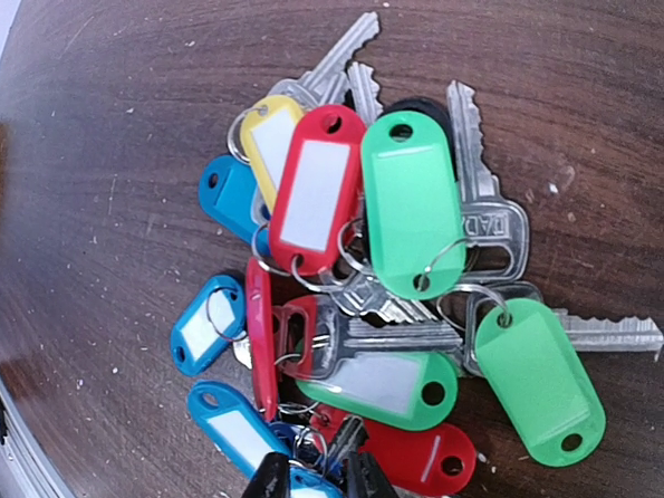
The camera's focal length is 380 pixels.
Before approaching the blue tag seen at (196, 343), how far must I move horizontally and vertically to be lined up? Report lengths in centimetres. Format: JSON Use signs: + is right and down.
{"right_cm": -4.4, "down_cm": -0.7}
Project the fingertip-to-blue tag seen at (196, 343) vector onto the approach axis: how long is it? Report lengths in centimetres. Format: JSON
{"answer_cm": 4.8}
